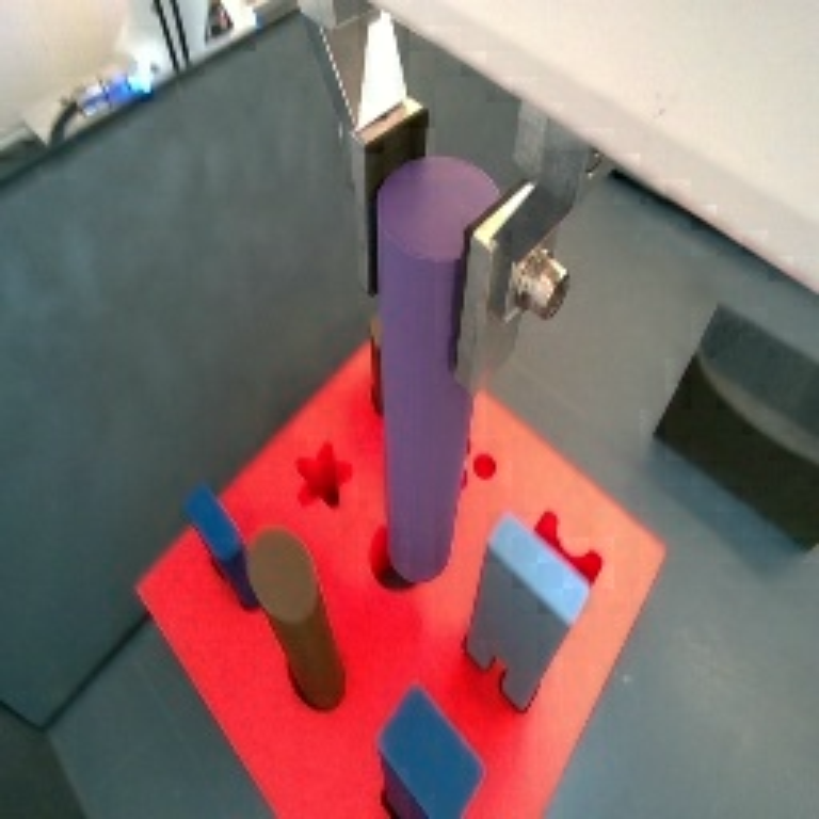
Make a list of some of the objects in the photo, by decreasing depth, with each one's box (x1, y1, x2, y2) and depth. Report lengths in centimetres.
1. black curved block: [656, 307, 819, 547], 41.0 cm
2. red board with holes: [138, 349, 662, 819], 35.1 cm
3. dark blue block: [186, 486, 259, 608], 26.4 cm
4. light blue block: [467, 515, 589, 710], 19.6 cm
5. brown cylinder: [250, 528, 346, 710], 19.6 cm
6. dark blue block: [381, 688, 483, 819], 16.4 cm

